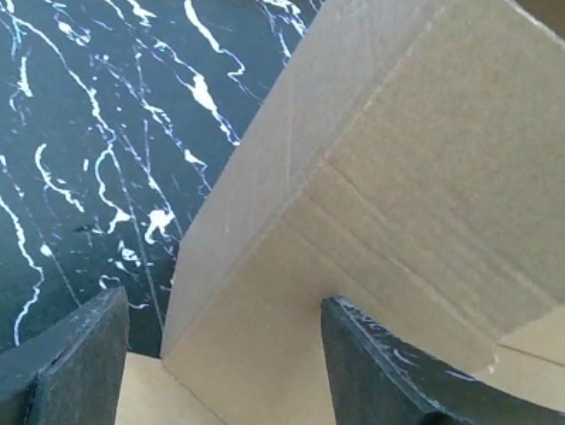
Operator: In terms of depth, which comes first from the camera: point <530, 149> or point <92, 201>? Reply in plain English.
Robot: point <530, 149>
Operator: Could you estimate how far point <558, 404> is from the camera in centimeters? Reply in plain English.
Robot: Looks like 31.3 centimeters.
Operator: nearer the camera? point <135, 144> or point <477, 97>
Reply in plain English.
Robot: Should be point <477, 97>.
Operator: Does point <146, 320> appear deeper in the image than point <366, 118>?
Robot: yes
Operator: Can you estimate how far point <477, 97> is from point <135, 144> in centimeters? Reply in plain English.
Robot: Roughly 20.4 centimeters.
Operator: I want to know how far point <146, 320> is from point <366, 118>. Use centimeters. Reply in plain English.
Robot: About 14.5 centimeters, straight-line.
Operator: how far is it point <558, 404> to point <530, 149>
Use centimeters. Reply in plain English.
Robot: I get 25.7 centimeters.
